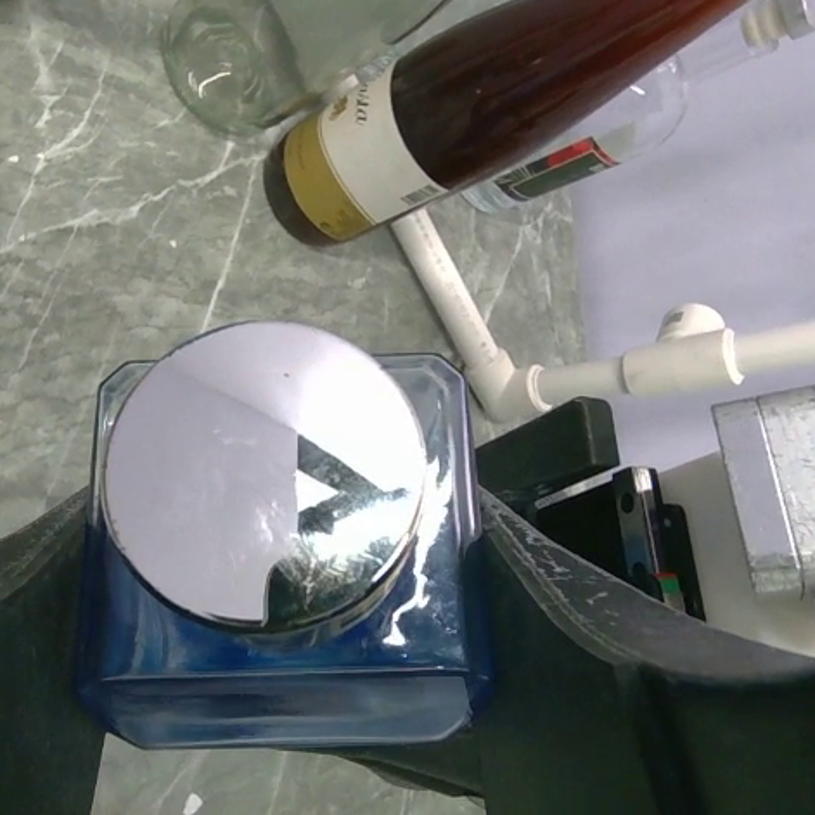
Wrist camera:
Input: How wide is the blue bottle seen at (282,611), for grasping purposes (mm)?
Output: Roughly 58mm.
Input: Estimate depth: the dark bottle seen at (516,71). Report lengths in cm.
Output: The dark bottle seen at (516,71) sits about 32.8cm away.
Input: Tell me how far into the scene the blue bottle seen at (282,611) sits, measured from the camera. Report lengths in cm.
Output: 9.6cm or so.
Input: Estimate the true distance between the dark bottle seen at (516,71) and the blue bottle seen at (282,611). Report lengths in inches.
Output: Roughly 11.9in in a straight line.
